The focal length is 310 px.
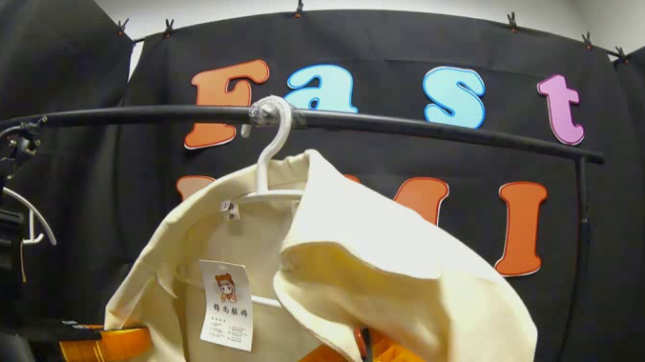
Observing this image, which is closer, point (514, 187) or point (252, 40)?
point (514, 187)

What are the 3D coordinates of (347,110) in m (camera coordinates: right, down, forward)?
(0.072, -0.241, 0.877)

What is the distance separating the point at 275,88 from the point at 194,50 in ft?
1.391

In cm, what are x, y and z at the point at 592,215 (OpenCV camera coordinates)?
(82.5, 11.2, 64.7)

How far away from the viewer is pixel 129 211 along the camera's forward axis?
2.887 ft

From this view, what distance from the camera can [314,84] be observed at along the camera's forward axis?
919mm

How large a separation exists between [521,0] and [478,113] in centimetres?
80.3

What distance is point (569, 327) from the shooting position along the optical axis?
0.275 metres

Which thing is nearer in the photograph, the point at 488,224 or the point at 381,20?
the point at 488,224

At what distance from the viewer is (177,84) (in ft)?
3.162

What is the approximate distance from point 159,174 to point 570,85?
146.1 cm

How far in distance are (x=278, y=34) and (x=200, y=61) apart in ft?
0.988

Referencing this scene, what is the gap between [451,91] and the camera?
0.808 meters

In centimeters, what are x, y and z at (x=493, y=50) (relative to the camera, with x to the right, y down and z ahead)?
(56.1, -51.7, 81.5)

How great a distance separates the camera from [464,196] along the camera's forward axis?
2.551ft

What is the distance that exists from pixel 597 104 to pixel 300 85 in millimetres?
1039

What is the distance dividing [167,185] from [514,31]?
1376 mm

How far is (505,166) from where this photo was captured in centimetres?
75.5

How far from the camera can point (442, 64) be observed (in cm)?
83.6

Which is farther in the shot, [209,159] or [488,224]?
[209,159]

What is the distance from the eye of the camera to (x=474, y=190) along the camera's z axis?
0.772 meters
